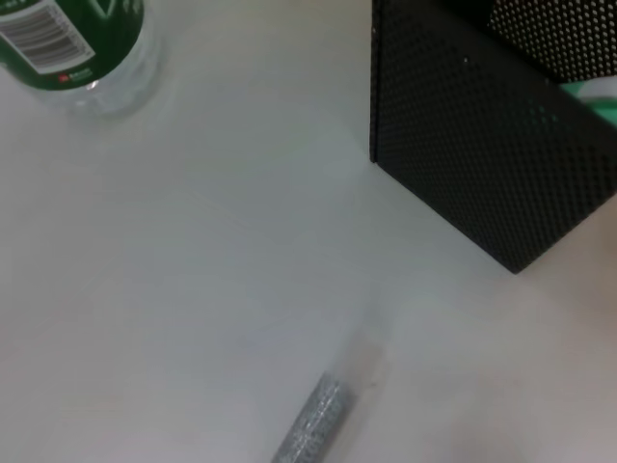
Comparing the spot at [172, 113] and the pen holder at [482, 144], the more distant object is the spot at [172, 113].
Measured in 3D, the distance from the pen holder at [482, 144] to the spot at [585, 277] is three inches.
The spot at [28, 315] lies at roughly nine inches from the camera.
Looking through the camera, the spot at [243, 205] is about nine inches away.
The depth of the spot at [245, 411] is eight inches.
The distance from the spot at [245, 411] to the spot at [172, 113] is five inches.
The real-world distance between the spot at [525, 312] and the spot at [28, 315] is approximately seven inches.
The z-distance from the camera to the spot at [585, 277] is eight inches.
